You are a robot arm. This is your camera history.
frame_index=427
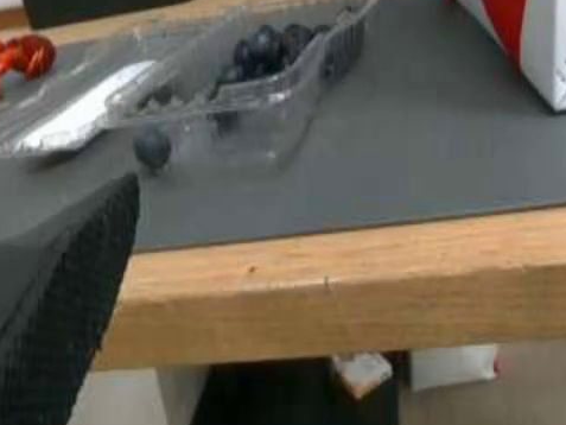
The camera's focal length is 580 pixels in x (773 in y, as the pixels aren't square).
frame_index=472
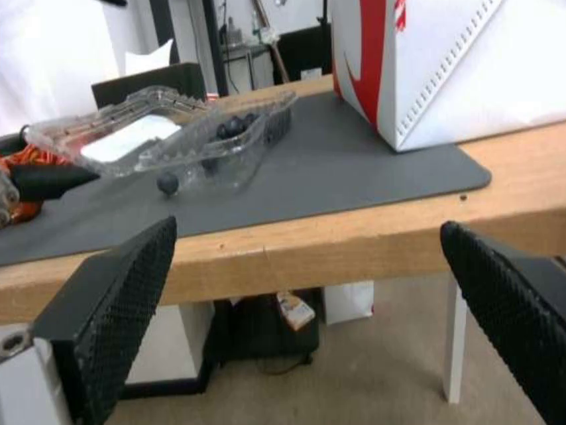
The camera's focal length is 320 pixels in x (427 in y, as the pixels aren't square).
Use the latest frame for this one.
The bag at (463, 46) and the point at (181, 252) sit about 223 millimetres from each other.
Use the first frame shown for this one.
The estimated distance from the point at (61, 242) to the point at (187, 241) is 126 millimetres.
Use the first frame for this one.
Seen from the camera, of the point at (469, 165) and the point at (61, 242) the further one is the point at (469, 165).
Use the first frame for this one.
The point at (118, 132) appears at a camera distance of 335 millimetres.
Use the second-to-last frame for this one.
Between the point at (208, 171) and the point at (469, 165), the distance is 117 millimetres.
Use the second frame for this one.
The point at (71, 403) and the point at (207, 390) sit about 1123 millimetres from each other.
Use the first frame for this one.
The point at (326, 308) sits 185 millimetres from the camera.
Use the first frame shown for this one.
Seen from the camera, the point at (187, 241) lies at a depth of 220 millimetres.
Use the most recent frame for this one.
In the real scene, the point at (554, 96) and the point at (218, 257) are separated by 256 millimetres, point to point.
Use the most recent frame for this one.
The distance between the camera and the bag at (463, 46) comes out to 228 millimetres.
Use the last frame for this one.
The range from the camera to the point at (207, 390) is 1088 millimetres.
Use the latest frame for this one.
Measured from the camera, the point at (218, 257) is 179 millimetres away.
